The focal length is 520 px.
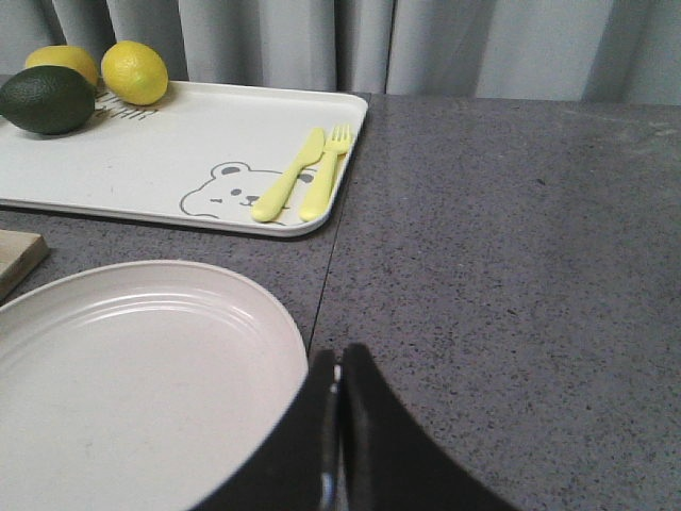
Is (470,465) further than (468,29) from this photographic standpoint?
No

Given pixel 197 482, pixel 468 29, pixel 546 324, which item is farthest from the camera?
pixel 468 29

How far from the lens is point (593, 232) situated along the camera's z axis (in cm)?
40.6

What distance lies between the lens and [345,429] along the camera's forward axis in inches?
3.50

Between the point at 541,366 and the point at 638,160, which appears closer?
the point at 541,366

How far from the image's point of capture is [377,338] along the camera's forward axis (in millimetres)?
320

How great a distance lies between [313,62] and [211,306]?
39.1 centimetres

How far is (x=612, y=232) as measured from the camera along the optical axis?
1.330 ft

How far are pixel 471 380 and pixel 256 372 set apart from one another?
0.121 metres

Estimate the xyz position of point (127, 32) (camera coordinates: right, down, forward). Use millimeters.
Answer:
(-257, -258, 648)

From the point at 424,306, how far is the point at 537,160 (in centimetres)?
23.7

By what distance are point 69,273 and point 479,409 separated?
288 millimetres

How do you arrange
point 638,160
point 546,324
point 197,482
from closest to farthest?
point 197,482 → point 546,324 → point 638,160

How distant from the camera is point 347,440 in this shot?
0.291ft

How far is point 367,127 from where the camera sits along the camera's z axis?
1.834ft

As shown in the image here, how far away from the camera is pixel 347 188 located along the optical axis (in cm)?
45.8

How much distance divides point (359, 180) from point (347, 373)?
1.247 feet

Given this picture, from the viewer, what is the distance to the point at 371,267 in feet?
1.225

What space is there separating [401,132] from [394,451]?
499mm

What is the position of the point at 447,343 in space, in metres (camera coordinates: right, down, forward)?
(0.066, 0.060, 0.316)

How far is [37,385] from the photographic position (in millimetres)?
293

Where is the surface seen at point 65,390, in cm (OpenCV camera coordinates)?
(-15.0, 8.1, 29.1)

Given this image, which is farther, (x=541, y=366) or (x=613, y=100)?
(x=613, y=100)
